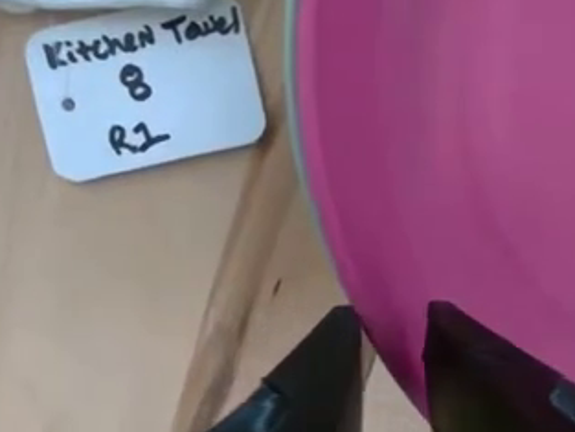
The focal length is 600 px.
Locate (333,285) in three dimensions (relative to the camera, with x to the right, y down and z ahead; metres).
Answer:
(0.012, 0.018, 0.150)

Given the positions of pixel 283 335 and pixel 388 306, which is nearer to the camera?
pixel 388 306

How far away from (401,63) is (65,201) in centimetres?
8.7

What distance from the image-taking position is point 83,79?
142 mm

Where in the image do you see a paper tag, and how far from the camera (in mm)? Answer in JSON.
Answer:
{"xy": [146, 85], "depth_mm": 142}

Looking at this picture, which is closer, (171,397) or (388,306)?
(388,306)

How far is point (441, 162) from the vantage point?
0.114 metres

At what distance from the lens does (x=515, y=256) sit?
0.119 metres

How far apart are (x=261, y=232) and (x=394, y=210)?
4.9cm

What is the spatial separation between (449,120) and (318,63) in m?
0.034

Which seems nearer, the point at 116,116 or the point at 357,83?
the point at 357,83

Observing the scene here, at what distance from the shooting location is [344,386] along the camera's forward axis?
7.2 centimetres

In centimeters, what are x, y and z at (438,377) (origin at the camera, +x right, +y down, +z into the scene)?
(2.5, 2.6, 9.4)

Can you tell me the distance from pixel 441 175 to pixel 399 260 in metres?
0.020

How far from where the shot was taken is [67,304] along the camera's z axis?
0.151 meters

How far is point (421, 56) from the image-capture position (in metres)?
0.111

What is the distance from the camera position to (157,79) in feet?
0.466

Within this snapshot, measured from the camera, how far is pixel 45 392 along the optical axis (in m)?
0.154
